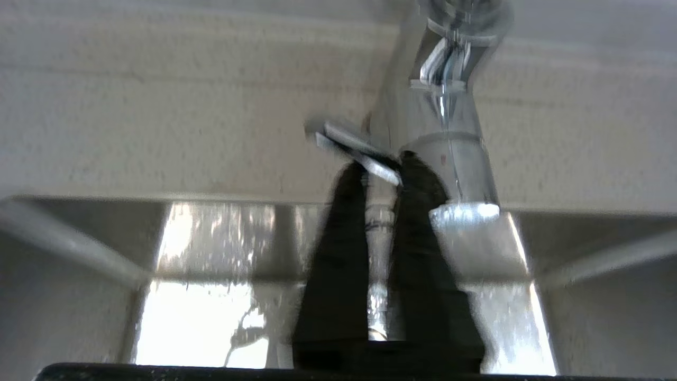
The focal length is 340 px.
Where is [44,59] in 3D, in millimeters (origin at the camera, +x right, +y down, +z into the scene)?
(-211, -97, 241)

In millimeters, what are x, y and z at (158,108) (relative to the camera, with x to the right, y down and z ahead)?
(-131, -63, 245)

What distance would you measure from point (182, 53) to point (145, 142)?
0.239 feet

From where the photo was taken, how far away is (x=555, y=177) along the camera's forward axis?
10.14 inches

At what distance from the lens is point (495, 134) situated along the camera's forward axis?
0.274m

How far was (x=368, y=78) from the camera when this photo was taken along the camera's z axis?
27.5cm

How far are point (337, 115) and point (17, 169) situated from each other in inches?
8.36

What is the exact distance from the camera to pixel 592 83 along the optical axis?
11.66 inches

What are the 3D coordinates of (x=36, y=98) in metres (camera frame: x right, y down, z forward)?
(-0.210, -0.067, 0.235)

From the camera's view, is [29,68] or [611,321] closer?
[29,68]

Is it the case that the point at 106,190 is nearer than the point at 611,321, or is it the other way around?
the point at 106,190

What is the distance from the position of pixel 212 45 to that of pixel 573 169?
0.944ft

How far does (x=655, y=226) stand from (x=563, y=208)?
0.270ft

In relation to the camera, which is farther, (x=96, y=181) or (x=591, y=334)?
(x=591, y=334)

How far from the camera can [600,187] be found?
25.5 centimetres

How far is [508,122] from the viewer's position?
0.278 m

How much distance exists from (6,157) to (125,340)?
22.0 cm

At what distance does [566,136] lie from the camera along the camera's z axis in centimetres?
27.3

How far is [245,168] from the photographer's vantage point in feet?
0.780

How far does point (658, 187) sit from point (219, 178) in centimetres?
32.1

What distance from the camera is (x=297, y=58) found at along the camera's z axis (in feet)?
0.864
